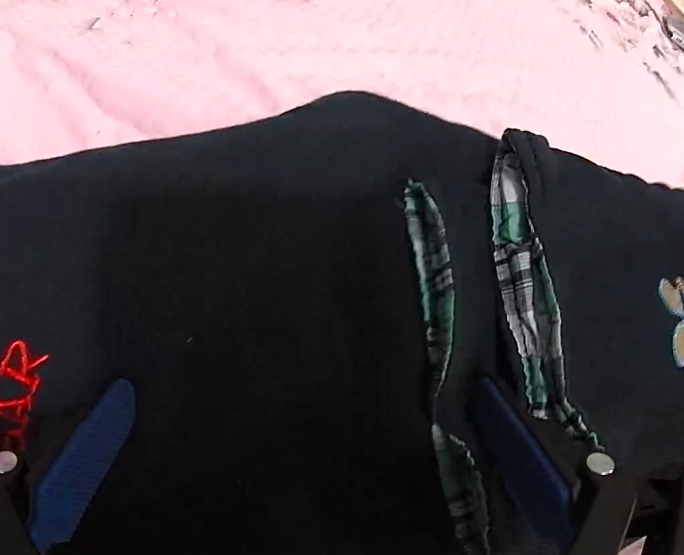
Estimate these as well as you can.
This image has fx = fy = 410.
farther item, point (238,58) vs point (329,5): Point (329,5)
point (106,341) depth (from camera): 10.0 cm
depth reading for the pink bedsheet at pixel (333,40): 19.0 cm
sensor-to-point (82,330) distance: 9.9 cm
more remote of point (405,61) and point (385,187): Point (405,61)
